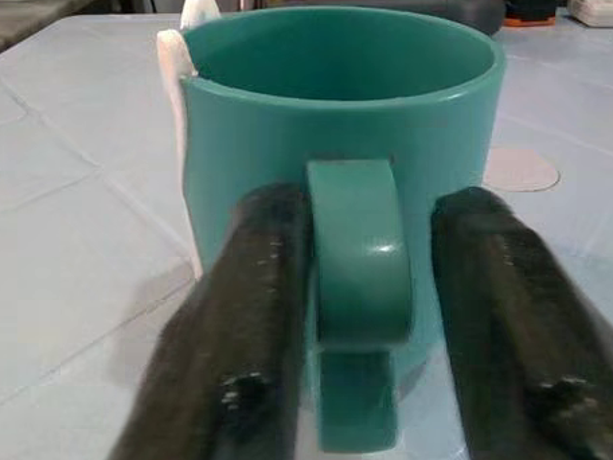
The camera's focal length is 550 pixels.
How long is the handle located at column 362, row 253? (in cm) Estimated 5.6 cm.
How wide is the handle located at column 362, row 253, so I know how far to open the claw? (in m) I'd say 0.015 m.
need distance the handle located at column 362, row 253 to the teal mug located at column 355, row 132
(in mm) ~28 mm
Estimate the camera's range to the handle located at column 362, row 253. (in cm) Somewhere near 8.8 cm.
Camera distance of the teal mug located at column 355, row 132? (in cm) Approximately 10.7 cm.
